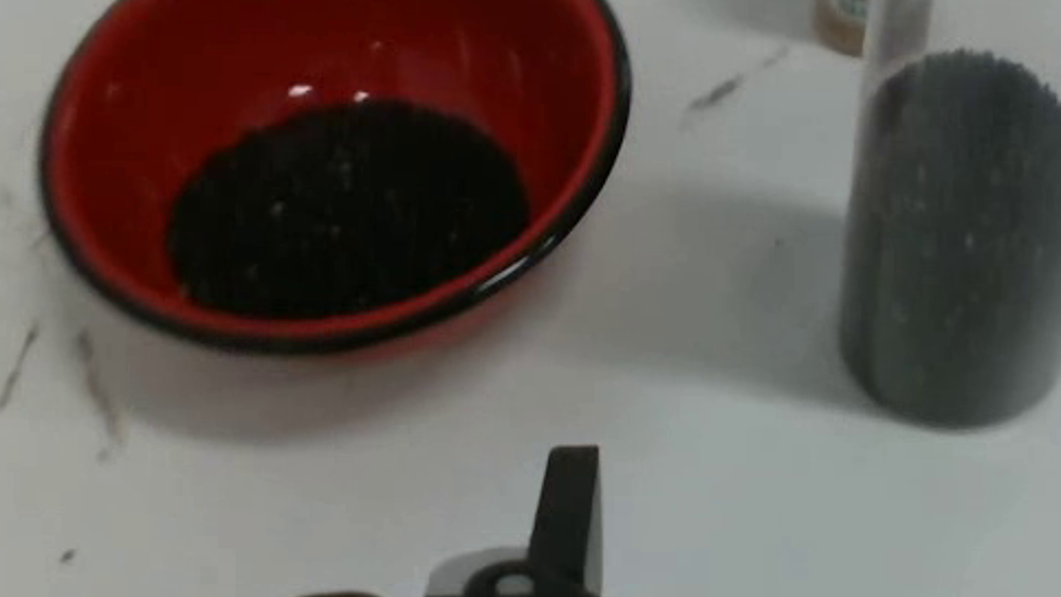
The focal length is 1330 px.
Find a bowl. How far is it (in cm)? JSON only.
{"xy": [335, 120], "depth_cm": 41.1}
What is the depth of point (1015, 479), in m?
0.353
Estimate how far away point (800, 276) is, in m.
0.391
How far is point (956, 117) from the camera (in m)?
0.266
